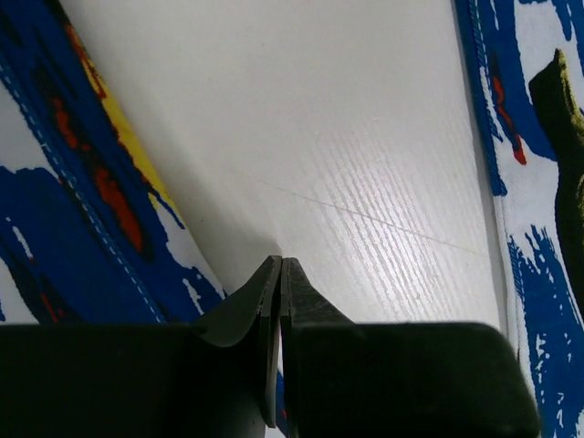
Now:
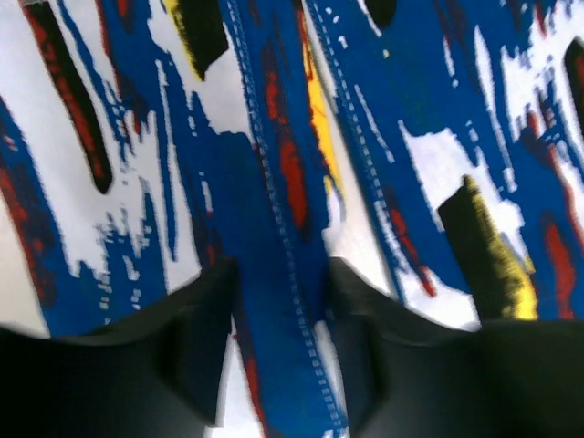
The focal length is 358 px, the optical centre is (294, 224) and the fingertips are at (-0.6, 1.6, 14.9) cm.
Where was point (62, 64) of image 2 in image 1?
out of view
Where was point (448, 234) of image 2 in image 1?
[536, 108]
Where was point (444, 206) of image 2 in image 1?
[534, 80]
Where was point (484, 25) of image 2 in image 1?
out of view
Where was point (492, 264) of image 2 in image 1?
[575, 133]
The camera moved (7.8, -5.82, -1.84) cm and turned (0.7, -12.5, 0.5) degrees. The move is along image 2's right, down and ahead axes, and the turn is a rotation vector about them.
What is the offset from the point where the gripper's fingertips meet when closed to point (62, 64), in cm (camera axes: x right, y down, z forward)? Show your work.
Same point in image 1: out of view, so can't triangulate
Depth by eye ≈ 15.1 cm
Right of the camera = (x - centre x) · depth / focal length = (62 - 294) · 15.1 / 358 = -9.8 cm
Down from the camera = (y - centre y) · depth / focal length = (64 - 224) · 15.1 / 358 = -6.7 cm
Offset = (right, down, depth) - fingertips = (-9.8, -6.7, 15.1) - (-0.6, 1.6, 14.9) = (-9.2, -8.3, 0.2) cm
Between the fingers? no
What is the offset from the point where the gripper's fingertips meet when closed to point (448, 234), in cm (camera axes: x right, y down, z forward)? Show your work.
Same point in image 1: (536, 108)
Lens distortion: small
Corrected for the turn = (536, 108) rotated by (-0.7, 12.5, -0.5) degrees = (669, 87)
Disparity in x = 669 - 448 = 221 px
Pixels from centre = 669 - 294 = 375 px
Depth = (focal length · move right - pixels from centre · move ahead) / disparity = (358 · 7.8 - 375 · (-1.84)) / 221 = (2792.4 - (-690)) / 221 = 3482.4 / 221 = 15.8 cm
Right of the camera = (x - centre x) · depth / focal length = (448 - 294) · 15.8 / 358 = 6.8 cm
Down from the camera = (y - centre y) · depth / focal length = (234 - 224) · 15.8 / 358 = 0.4 cm
Offset = (right, down, depth) - fingertips = (6.8, 0.4, 15.8) - (-0.6, 1.6, 14.9) = (7.4, -1.2, 0.9) cm
Between the fingers? no
